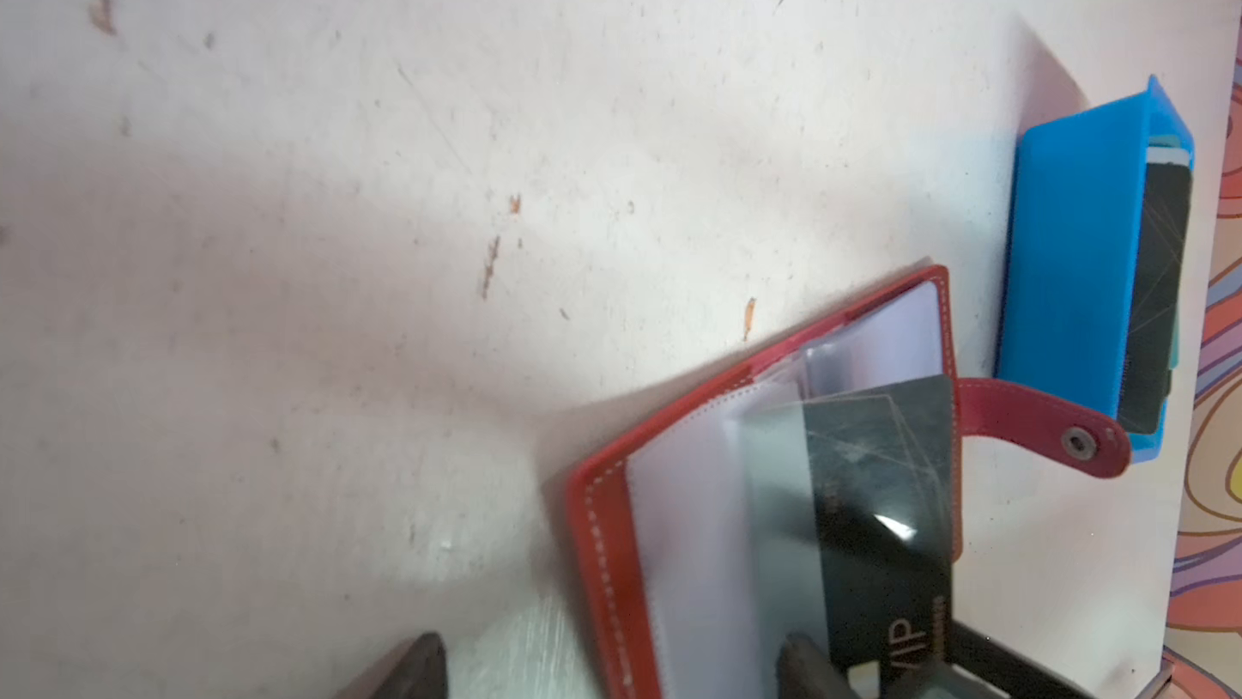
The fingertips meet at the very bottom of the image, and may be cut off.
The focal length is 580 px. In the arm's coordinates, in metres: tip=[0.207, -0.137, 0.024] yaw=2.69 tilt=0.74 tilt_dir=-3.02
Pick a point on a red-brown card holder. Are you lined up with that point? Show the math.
Red-brown card holder: pixel (608, 551)
Going straight down, the gripper lands at: (542, 622)
Offset right in the picture ~ 0.010 m
Offset up in the picture ~ 0.013 m
Picture right, in the arm's axes = (cos(yaw), sin(yaw)) = (cos(2.69), sin(2.69)) = (-0.900, 0.436)
Picture up, in the arm's axes = (-sin(yaw), cos(yaw)) = (-0.436, -0.900)
Move = offset right * picture right + offset up * picture up = 0.010 * (-0.900, 0.436) + 0.013 * (-0.436, -0.900) = (-0.015, -0.007) m
Goal = tip + move = (0.207, -0.137) + (-0.015, -0.007) = (0.192, -0.144) m
Length of the move = sqrt((-0.015)**2 + (-0.007)**2) = 0.017 m
Lined up (within 0.02 m)? 0.017 < 0.02, so yes
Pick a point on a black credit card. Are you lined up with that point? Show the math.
Black credit card: pixel (880, 480)
Going straight down, the gripper lands at: (542, 622)
Offset right in the picture ~ 0.071 m
Offset up in the picture ~ 0.019 m
Picture right, in the arm's axes = (cos(yaw), sin(yaw)) = (cos(2.69), sin(2.69)) = (-0.900, 0.436)
Picture up, in the arm's axes = (-sin(yaw), cos(yaw)) = (-0.436, -0.900)
Move = offset right * picture right + offset up * picture up = 0.071 * (-0.900, 0.436) + 0.019 * (-0.436, -0.900) = (-0.072, 0.014) m
Goal = tip + move = (0.207, -0.137) + (-0.072, 0.014) = (0.135, -0.123) m
Length of the move = sqrt((-0.072)**2 + 0.014**2) = 0.073 m
Lined up (within 0.02 m)? 0.073 >= 0.02, so no
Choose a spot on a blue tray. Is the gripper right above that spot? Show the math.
Blue tray: pixel (1067, 240)
Going straight down, the gripper lands at: (542, 622)
Offset right in the picture ~ 0.216 m
Offset up in the picture ~ 0.076 m
Picture right, in the arm's axes = (cos(yaw), sin(yaw)) = (cos(2.69), sin(2.69)) = (-0.900, 0.436)
Picture up, in the arm's axes = (-sin(yaw), cos(yaw)) = (-0.436, -0.900)
Move = offset right * picture right + offset up * picture up = 0.216 * (-0.900, 0.436) + 0.076 * (-0.436, -0.900) = (-0.228, 0.026) m
Goal = tip + move = (0.207, -0.137) + (-0.228, 0.026) = (-0.021, -0.111) m
Length of the move = sqrt((-0.228)**2 + 0.026**2) = 0.229 m
Lined up (within 0.02 m)? 0.229 >= 0.02, so no
